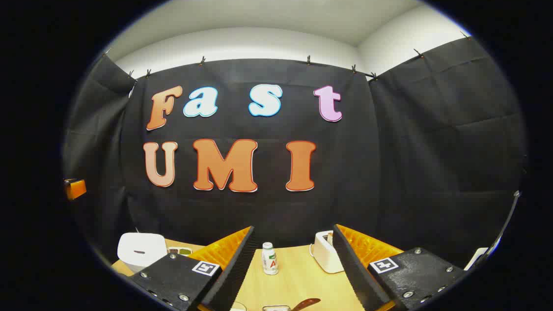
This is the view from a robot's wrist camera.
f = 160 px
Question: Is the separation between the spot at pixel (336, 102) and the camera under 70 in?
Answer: yes

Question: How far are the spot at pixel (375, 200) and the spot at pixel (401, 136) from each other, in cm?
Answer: In the real scene, the spot at pixel (375, 200) and the spot at pixel (401, 136) are separated by 51.9 cm, point to point.

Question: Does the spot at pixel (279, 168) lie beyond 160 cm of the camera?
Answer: no

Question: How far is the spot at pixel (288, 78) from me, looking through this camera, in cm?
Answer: The distance between the lens and the spot at pixel (288, 78) is 92.4 cm.

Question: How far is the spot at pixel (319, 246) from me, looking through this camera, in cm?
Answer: From the lens, the spot at pixel (319, 246) is about 51.9 cm away.

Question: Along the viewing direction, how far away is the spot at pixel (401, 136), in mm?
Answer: The depth of the spot at pixel (401, 136) is 752 mm.

